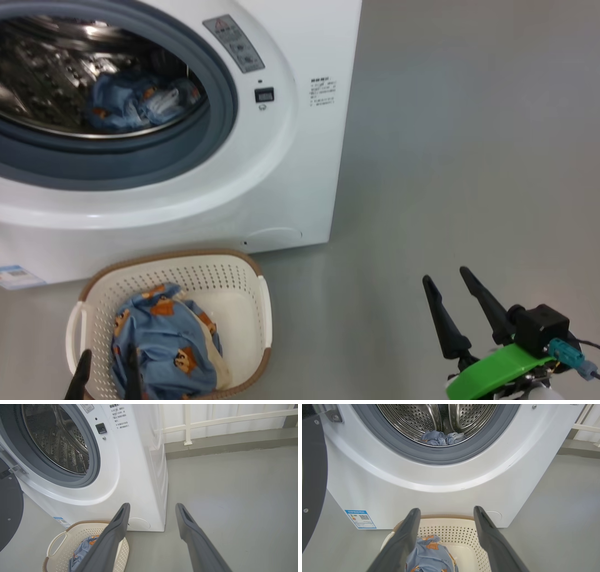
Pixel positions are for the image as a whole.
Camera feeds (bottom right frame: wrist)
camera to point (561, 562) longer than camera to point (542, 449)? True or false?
true
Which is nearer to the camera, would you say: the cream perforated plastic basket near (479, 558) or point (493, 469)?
point (493, 469)
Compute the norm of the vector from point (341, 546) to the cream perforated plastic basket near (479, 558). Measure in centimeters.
46.9 cm
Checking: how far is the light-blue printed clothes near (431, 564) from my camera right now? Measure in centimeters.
36.3 cm
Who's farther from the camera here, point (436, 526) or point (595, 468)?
point (595, 468)
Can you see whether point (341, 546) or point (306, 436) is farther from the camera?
point (341, 546)
